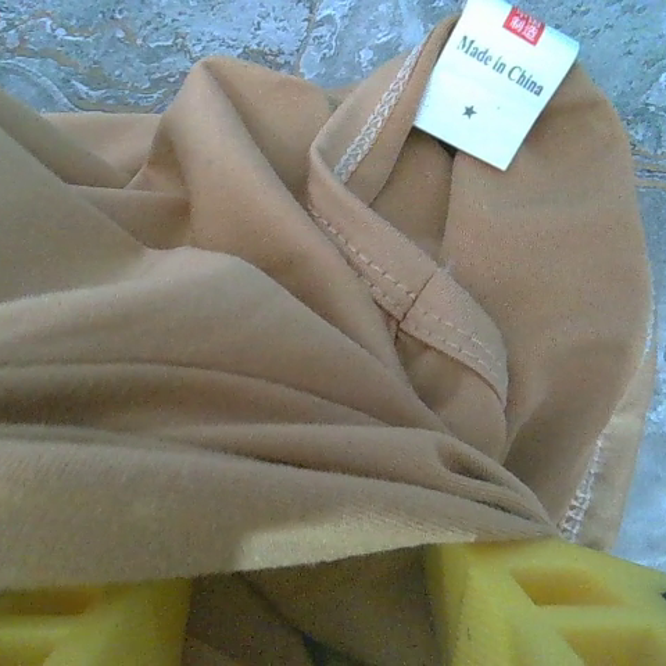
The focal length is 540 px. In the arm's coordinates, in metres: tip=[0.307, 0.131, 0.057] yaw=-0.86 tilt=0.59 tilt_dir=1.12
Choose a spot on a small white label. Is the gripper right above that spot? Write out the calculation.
Small white label: pixel (502, 63)
Where the gripper would land: (309, 538)
Error right in the picture: about 0.038 m
Error up in the picture: about 0.094 m
Picture right, in the arm's axes = (cos(yaw), sin(yaw)) = (cos(-0.86), sin(-0.86)) = (0.652, -0.758)
Picture up, in the arm's axes = (-sin(yaw), cos(yaw)) = (0.758, 0.652)
Move = error right * picture right + error up * picture up = 0.038 * (0.652, -0.758) + 0.094 * (0.758, 0.652) = (0.096, 0.032) m
Target = tip + move = (0.307, 0.131) + (0.096, 0.032) = (0.403, 0.163) m
Length of the move = sqrt(0.096^2 + 0.032^2) = 0.101 m
Lined up (within 0.02 m)? 0.101 >= 0.02, so no
